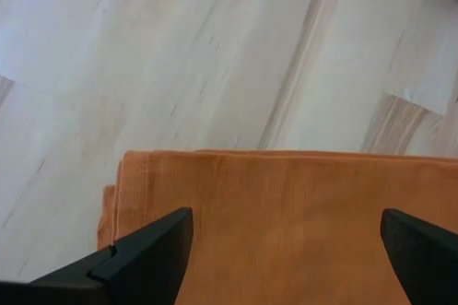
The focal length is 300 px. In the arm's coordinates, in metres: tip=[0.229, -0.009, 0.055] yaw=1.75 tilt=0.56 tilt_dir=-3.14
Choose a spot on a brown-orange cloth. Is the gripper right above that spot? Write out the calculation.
Brown-orange cloth: at (290, 272)
Spot straight below the gripper: (270, 223)
Offset right in the image: about 0.012 m
Offset up in the image: about -0.025 m
Image right, in the arm's axes = (cos(yaw), sin(yaw)) = (cos(1.75), sin(1.75)) = (-0.178, 0.984)
Image up, in the arm's axes = (-sin(yaw), cos(yaw)) = (-0.984, -0.178)
Move = offset right * image right + offset up * image up = 0.012 * (-0.178, 0.984) + (-0.025) * (-0.984, -0.178) = (0.022, 0.016) m
New position = tip + move = (0.229, -0.009) + (0.022, 0.016) = (0.251, 0.007) m
Distance to move = sqrt(0.022^2 + 0.016^2) = 0.027 m
Lined up (within 0.02 m)? 0.027 >= 0.02, so no
